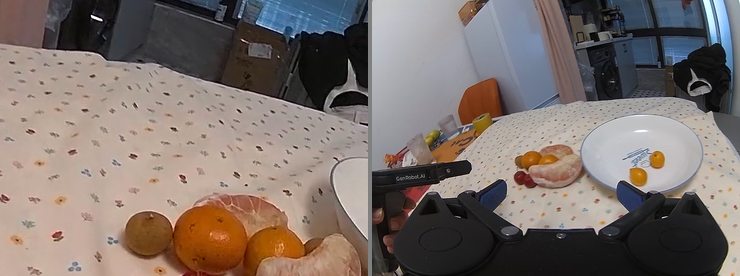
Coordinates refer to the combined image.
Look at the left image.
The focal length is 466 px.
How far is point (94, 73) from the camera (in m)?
0.487
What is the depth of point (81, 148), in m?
0.352
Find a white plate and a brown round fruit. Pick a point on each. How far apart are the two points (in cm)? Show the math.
White plate: at (366, 204), depth ≈ 36.7 cm
Brown round fruit: at (149, 234), depth ≈ 26.5 cm
Gap across the image ≈ 19.4 cm
Depth gap = 36.7 - 26.5 = 10.2 cm
Distance = √(gap across the image² + depth gap²) = √(19.4² + 10.2²) = 21.9 cm
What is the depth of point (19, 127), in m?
0.360
